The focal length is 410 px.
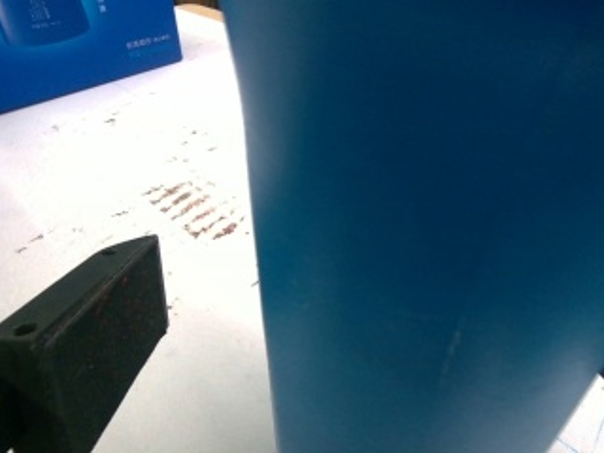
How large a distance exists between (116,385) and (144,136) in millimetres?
281

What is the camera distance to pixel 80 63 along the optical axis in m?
0.38

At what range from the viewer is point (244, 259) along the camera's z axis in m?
0.22

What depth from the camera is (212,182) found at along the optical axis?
274 millimetres

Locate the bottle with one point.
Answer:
(470, 216)

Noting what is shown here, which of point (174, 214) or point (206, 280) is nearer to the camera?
point (206, 280)

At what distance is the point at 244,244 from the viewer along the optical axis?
0.748 ft

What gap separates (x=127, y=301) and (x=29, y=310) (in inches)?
0.65

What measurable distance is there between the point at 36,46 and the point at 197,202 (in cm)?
22.6

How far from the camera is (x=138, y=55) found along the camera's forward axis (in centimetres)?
41.4

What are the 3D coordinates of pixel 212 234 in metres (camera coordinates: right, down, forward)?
(-0.050, 0.005, 0.234)

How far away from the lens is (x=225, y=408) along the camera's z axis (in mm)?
158

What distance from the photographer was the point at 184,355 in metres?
0.18

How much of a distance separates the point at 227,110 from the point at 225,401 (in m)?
0.26

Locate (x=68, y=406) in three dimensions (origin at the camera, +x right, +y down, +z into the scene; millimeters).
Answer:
(-35, 27, 63)

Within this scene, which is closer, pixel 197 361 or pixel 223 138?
pixel 197 361

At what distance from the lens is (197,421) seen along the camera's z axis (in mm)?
154
